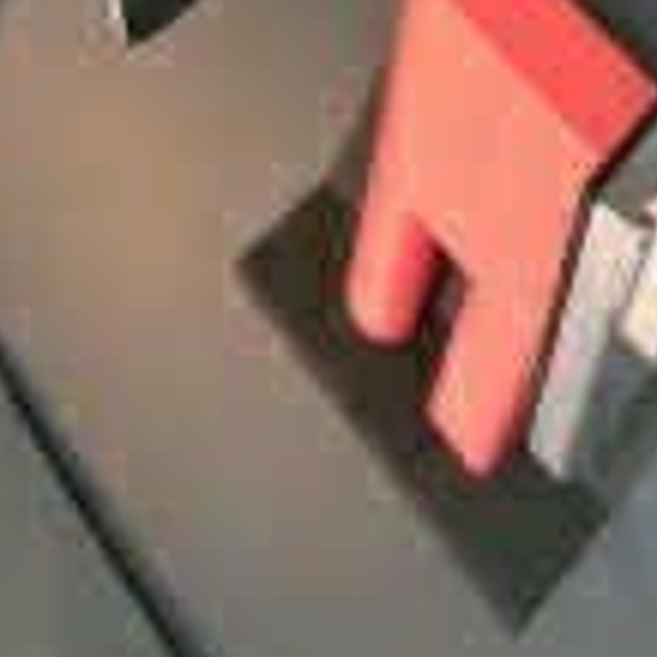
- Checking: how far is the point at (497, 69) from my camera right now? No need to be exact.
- 20 centimeters
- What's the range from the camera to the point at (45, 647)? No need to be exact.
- 36 centimeters
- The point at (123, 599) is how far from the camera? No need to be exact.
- 37 centimeters
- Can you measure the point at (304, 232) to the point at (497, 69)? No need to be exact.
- 11 centimeters
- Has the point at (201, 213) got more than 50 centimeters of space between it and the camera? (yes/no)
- no
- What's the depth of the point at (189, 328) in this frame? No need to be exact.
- 35 centimeters
